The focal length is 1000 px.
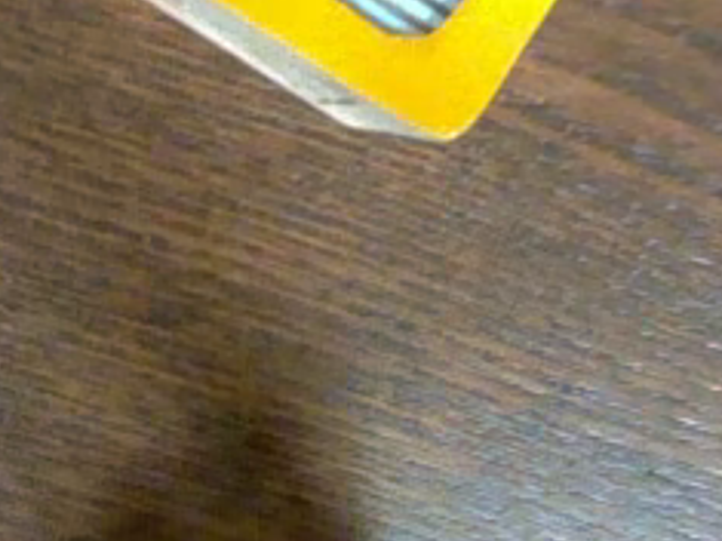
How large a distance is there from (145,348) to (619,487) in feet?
0.161

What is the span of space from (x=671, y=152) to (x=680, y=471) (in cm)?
3.1

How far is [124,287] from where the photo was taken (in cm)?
9.3

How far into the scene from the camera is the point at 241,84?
0.301 ft

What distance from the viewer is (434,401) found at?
0.328 feet

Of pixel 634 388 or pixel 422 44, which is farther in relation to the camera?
pixel 634 388

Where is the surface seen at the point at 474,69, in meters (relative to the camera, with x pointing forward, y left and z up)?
(0.065, -0.006, 0.012)

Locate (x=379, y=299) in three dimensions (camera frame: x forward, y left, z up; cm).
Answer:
(9.7, -0.1, -0.3)

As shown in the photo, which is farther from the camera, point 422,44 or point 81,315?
point 81,315

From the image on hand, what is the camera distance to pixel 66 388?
0.093 metres

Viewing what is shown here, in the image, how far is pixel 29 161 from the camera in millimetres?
89

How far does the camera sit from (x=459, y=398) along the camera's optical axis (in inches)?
3.96

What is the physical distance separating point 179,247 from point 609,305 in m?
0.041

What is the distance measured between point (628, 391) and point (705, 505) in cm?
1.5

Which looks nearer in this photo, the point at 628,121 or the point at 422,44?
the point at 422,44

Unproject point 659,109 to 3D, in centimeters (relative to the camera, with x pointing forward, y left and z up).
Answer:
(9.9, -2.6, 1.4)

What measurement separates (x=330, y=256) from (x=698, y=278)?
35 mm

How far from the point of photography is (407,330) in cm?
9.8

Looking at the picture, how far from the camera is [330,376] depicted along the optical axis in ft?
0.321

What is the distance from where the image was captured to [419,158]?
9.6 cm
